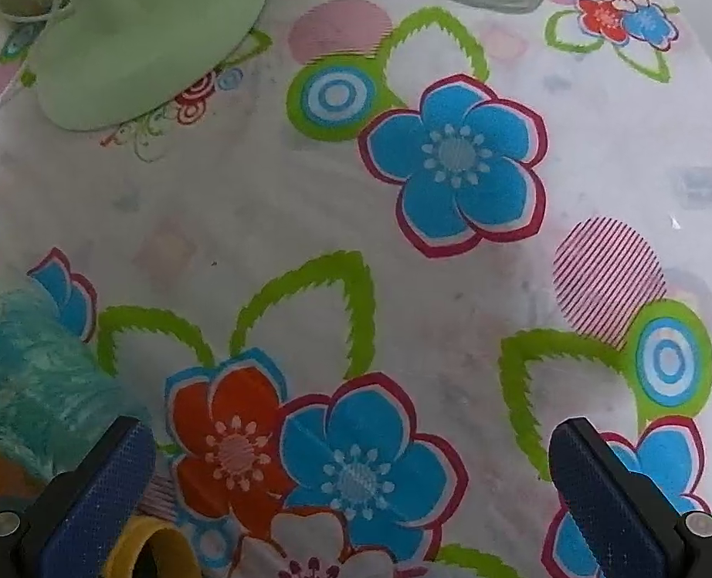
Out of the spot at pixel (31,153) and the spot at pixel (317,224), closest to the camera is the spot at pixel (317,224).
Seen from the camera, of the spot at pixel (42,82) and the spot at pixel (462,549) the further one is the spot at pixel (42,82).
Comparing the spot at pixel (624,302) with the spot at pixel (142,449), the object at greater depth is the spot at pixel (624,302).
The spot at pixel (524,262) is at a depth of 0.185 metres.
